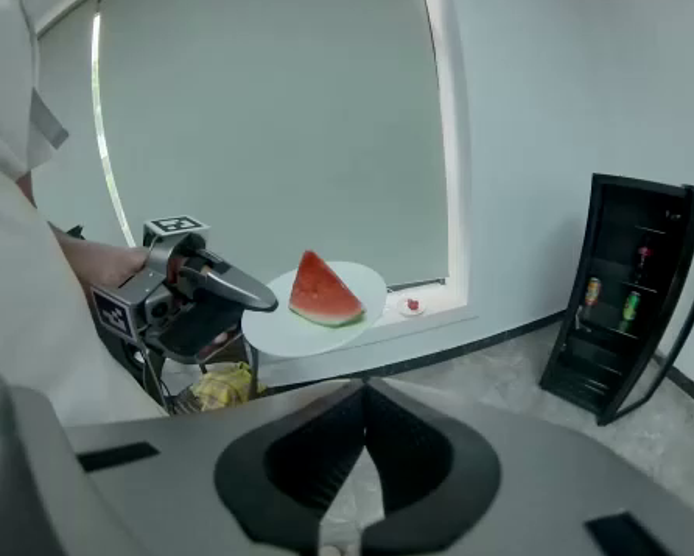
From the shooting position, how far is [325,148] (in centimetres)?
92.2

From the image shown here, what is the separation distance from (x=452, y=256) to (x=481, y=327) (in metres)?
0.462

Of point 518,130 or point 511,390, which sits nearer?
point 518,130

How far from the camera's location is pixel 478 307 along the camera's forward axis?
114.3 centimetres

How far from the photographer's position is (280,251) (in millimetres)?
1066

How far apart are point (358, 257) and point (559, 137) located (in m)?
1.248

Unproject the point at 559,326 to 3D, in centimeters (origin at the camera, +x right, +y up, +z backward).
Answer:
(150.1, -36.5, -127.8)

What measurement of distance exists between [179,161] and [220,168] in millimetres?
196

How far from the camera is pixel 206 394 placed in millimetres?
810

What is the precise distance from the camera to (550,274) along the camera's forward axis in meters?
1.151

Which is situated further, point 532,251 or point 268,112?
point 532,251

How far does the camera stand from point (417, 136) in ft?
3.053

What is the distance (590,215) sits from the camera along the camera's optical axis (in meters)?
0.572

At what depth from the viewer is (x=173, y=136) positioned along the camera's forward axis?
810mm

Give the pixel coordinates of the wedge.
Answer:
(324, 290)

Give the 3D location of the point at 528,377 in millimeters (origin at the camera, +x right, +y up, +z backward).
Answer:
(977, -563, -1019)

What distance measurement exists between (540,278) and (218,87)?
1.928 m

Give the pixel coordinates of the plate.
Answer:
(288, 330)
